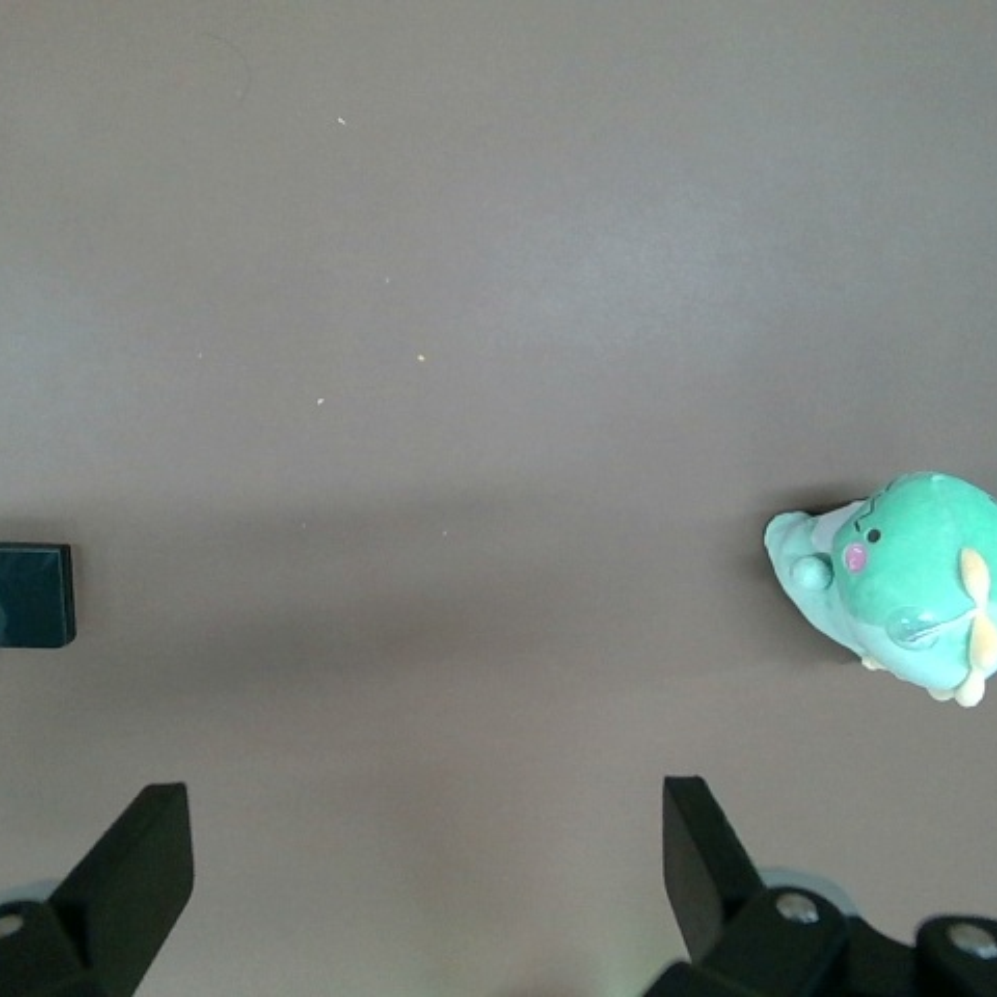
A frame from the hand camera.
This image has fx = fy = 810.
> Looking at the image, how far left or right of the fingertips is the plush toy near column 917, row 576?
Looks like 248 mm right.
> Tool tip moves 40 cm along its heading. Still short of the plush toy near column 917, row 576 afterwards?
nope
